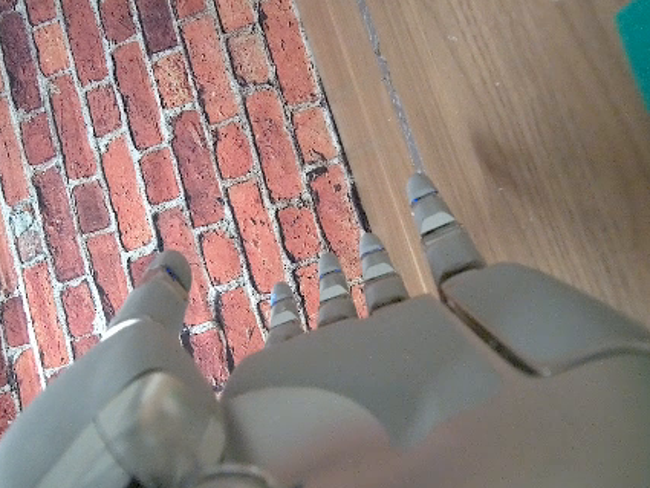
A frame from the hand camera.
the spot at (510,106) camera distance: 0.176 meters
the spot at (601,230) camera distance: 0.150 meters
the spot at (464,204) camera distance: 0.250 meters
